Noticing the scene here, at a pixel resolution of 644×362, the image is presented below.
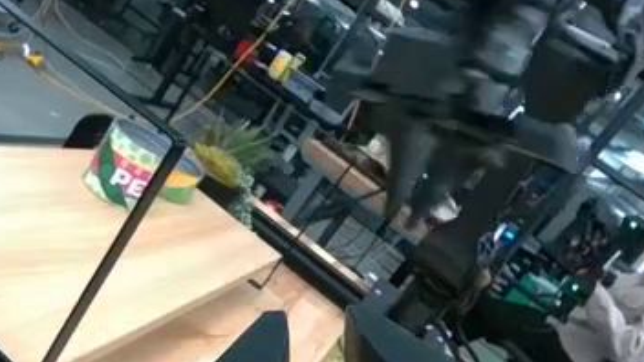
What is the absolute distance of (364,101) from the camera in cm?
41.9

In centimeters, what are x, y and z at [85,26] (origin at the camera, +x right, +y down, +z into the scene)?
(-161.2, -104.7, 396.0)

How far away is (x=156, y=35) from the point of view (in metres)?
3.961

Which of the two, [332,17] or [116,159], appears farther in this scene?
[332,17]

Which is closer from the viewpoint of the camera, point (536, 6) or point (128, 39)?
point (536, 6)

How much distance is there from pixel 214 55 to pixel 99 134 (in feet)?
10.624

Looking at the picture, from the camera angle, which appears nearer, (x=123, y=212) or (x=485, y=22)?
(x=485, y=22)

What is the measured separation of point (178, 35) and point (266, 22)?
60.7 cm

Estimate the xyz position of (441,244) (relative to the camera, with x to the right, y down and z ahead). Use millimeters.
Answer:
(140, 76, 719)

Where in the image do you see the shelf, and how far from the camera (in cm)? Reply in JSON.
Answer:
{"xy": [0, 225], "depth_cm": 35.1}

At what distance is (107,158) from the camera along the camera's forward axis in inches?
19.07

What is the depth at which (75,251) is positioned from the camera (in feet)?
1.256

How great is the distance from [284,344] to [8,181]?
0.388 meters

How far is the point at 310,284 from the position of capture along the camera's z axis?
765 mm

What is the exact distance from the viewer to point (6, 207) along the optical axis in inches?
14.67

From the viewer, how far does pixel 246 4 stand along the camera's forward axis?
12.464 feet

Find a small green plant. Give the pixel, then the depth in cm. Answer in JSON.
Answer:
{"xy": [233, 149], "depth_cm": 75.6}

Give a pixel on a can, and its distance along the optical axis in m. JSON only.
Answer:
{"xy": [130, 169], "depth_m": 0.481}

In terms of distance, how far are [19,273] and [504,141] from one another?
0.999 feet

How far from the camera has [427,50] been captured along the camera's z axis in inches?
14.75
